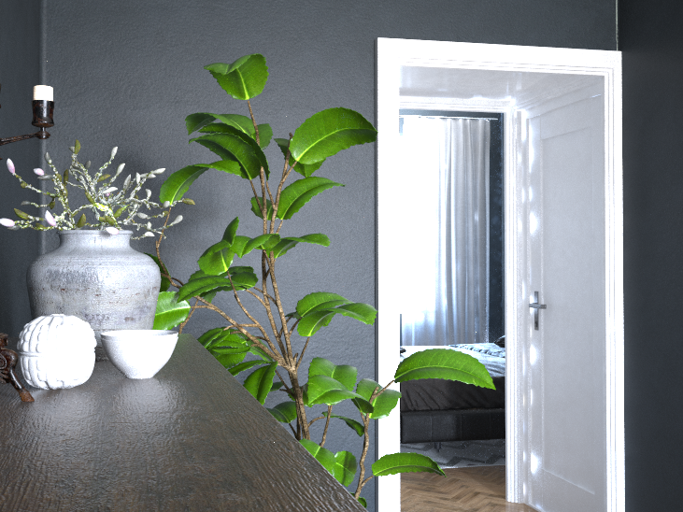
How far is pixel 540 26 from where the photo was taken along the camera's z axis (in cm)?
371

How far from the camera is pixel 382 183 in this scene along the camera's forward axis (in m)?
3.48

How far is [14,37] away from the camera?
2.35 meters

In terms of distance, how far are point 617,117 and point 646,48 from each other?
1.05ft

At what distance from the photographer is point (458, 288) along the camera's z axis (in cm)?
851

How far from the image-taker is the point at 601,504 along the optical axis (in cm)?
399

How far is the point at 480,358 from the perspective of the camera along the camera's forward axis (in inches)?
246

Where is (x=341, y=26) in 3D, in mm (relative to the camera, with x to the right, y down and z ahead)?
(-1, -963, 3471)

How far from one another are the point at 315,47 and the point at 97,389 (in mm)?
2546

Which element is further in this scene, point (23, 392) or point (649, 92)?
point (649, 92)

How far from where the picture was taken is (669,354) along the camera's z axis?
3.47 metres

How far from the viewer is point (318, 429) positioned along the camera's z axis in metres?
3.44

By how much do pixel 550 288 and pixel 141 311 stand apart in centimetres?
330

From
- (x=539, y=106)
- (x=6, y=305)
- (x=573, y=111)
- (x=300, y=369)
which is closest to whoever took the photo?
(x=6, y=305)

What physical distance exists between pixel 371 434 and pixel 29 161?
5.78 feet

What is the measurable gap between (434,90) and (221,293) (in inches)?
68.3

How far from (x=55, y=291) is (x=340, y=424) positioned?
220 centimetres

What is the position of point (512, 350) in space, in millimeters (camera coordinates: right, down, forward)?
(947, 527, 4689)

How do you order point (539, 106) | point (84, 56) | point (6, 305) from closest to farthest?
point (6, 305) → point (84, 56) → point (539, 106)

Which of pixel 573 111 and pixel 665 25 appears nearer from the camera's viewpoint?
pixel 665 25

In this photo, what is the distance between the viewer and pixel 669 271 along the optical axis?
3.47 meters

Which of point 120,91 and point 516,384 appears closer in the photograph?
point 120,91

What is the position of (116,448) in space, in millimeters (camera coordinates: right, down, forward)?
(-215, 184, 781)
